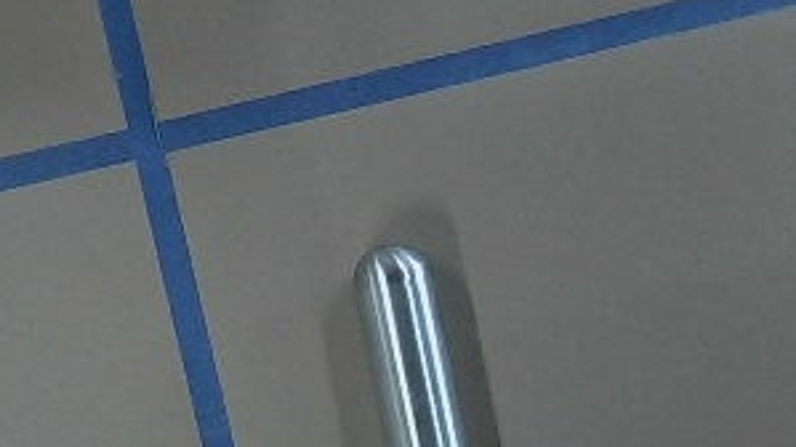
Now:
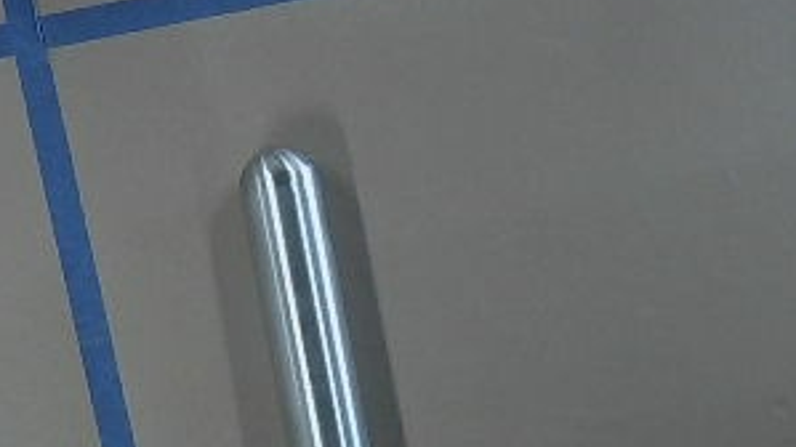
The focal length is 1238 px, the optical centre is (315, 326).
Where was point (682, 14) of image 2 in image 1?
[794, 98]
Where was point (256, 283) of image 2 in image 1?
[371, 374]
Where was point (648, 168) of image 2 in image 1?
[761, 253]
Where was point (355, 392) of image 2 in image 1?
out of view
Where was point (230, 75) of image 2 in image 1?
[342, 173]
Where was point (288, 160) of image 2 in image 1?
[400, 258]
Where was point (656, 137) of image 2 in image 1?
[768, 221]
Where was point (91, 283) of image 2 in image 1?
[211, 377]
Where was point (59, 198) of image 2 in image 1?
[180, 295]
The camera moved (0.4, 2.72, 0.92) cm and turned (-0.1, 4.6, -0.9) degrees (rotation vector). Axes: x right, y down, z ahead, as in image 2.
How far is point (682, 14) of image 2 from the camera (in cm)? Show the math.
Same point in image 1: (794, 98)
Lens distortion: small
With the camera's turn undone = (794, 98) rotated by (0.1, -4.6, 0.9) degrees = (686, 109)
Disparity in y = 109 - 14 = 95 px
Pixels from centre = 109 - 326 = -217 px
Depth = (focal length * move down - pixels from centre * move ahead) / disparity = (1238 * 2.72 - (-217) * 0.92) / 95 = (3367.36 - (-199.64)) / 95 = 3567 / 95 = 37.5 cm
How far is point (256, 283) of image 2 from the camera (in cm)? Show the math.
Same point in image 1: (371, 374)
Lens distortion: small
With the camera's turn undone = (371, 374) rotated by (0.1, -4.6, 0.9) degrees = (271, 372)
Disparity in y = 372 - 283 = 89 px
Pixels from centre = 372 - 326 = 46 px
Depth = (focal length * move down - pixels from centre * move ahead) / disparity = (1238 * 2.72 - 46 * 0.92) / 89 = (3367.36 - 42.32) / 89 = 3325.04 / 89 = 37.4 cm
